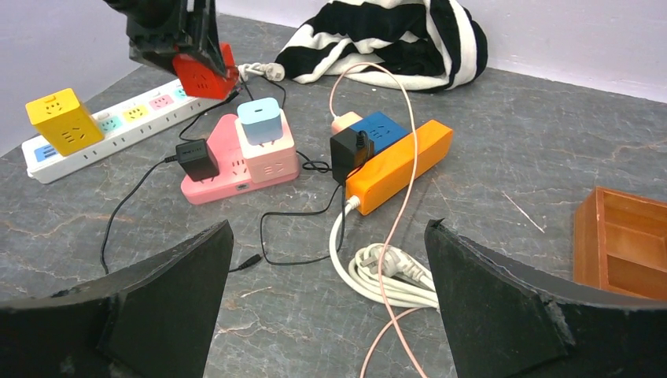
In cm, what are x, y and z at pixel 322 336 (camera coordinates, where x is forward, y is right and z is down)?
(33.1, -0.9, 14.3)

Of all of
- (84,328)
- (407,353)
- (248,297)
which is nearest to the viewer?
(84,328)

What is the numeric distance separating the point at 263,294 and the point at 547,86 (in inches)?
22.21

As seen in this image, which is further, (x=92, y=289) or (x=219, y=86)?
(x=219, y=86)

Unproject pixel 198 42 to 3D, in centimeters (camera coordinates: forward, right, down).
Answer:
(38.6, -15.2, -16.8)

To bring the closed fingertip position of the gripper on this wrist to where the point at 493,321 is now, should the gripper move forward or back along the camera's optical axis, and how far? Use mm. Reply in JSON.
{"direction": "back", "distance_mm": 62}

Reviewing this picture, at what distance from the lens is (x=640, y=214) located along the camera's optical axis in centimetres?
36.7

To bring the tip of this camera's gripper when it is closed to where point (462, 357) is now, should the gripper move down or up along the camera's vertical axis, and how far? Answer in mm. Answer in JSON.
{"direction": "down", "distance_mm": 37}

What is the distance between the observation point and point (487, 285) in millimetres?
91

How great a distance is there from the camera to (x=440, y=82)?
21.47 inches

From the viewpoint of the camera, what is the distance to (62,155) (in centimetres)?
47.0

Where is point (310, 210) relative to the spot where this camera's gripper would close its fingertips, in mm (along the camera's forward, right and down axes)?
(280, -26, 9)

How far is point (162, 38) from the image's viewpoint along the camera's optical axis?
37.9 cm

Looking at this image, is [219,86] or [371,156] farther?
[219,86]

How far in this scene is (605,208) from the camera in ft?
1.245

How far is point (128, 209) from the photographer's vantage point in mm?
445

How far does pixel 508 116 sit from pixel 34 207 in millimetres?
694

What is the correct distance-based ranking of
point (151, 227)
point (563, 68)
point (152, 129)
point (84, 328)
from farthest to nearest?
point (563, 68) > point (152, 129) > point (151, 227) > point (84, 328)

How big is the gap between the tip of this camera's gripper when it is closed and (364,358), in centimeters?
22.0

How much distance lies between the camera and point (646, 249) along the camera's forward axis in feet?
1.207

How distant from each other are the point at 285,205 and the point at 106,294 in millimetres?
365

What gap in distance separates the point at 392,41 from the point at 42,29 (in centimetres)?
60.2

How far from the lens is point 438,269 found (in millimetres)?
131

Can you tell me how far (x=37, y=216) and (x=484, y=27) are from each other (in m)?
0.752

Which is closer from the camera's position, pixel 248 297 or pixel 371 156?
pixel 248 297

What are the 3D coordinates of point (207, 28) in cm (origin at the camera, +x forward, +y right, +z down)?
(39.3, -14.5, -18.8)

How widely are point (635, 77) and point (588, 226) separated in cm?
36.6
